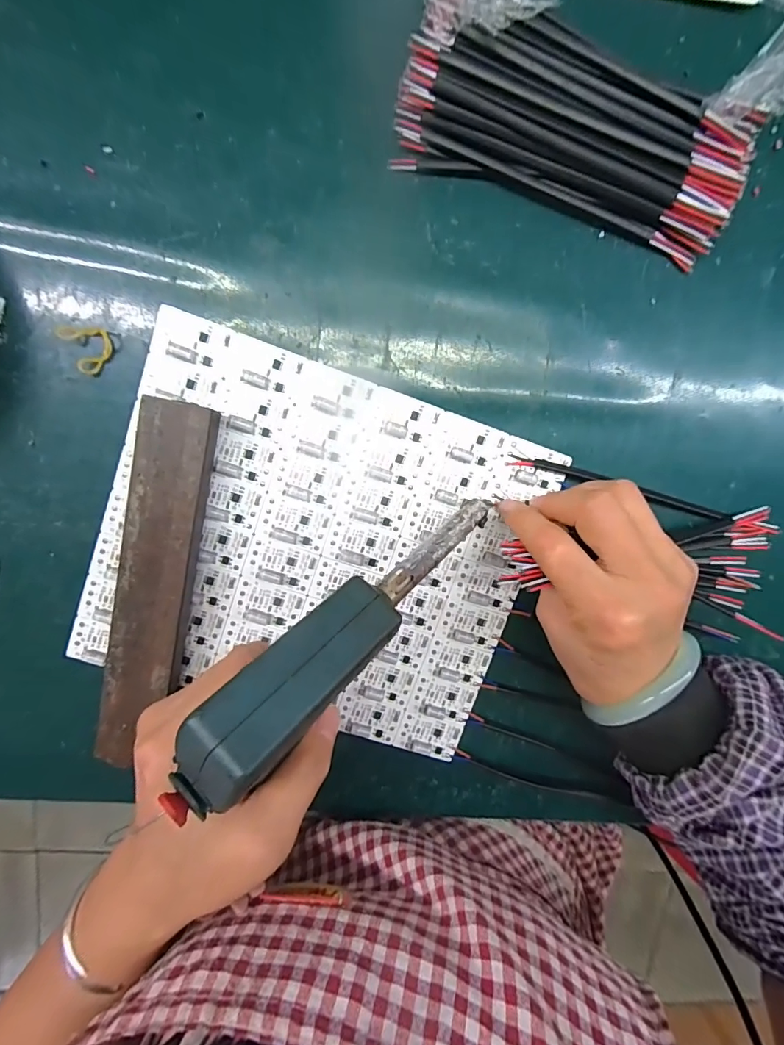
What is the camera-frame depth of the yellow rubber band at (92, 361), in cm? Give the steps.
Edges: (57, 336), (112, 336)
True size across the view ≈ 2.9 cm
Size in the image = 112 - 57 = 55 px
Focal length ≈ 450 px
Distance = focal length · true size / size in the image = 450 · 2.9 / 55 = 23.7 cm
